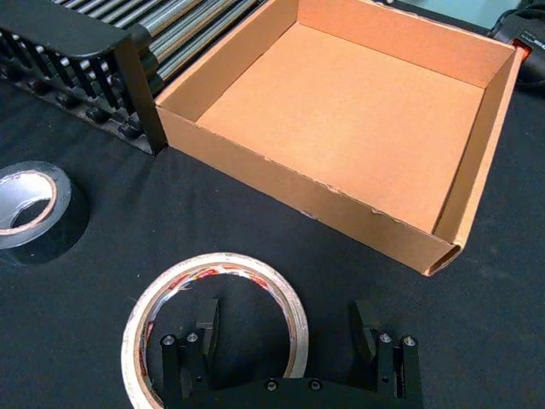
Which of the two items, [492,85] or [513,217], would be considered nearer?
[513,217]

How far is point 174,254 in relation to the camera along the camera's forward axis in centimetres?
20.2

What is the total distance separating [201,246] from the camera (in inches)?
8.07

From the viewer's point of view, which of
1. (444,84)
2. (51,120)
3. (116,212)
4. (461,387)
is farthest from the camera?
(444,84)

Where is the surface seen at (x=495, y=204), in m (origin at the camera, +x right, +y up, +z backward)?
(0.150, 0.004, -0.227)

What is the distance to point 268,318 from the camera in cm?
18.4

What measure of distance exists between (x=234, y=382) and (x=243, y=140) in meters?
0.16

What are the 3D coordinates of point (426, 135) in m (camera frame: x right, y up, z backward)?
(0.118, 0.058, -0.259)

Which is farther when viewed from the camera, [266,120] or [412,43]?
[412,43]

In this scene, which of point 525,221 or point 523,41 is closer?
point 525,221

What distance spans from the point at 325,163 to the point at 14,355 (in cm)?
21.4

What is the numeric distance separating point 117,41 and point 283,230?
0.14 meters

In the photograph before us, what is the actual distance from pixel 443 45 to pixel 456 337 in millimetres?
238

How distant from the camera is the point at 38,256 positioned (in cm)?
19.0

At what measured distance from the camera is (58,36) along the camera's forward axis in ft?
0.56

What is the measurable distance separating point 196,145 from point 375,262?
0.14 m

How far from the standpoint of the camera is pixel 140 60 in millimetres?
197

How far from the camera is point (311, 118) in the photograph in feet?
0.87

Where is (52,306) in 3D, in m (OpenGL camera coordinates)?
(-0.123, -0.054, -0.184)

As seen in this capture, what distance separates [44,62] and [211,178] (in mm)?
154

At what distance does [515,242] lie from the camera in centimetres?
21.2

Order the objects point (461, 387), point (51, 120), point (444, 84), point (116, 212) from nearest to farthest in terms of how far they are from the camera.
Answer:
1. point (461, 387)
2. point (116, 212)
3. point (51, 120)
4. point (444, 84)

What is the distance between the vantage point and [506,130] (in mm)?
264
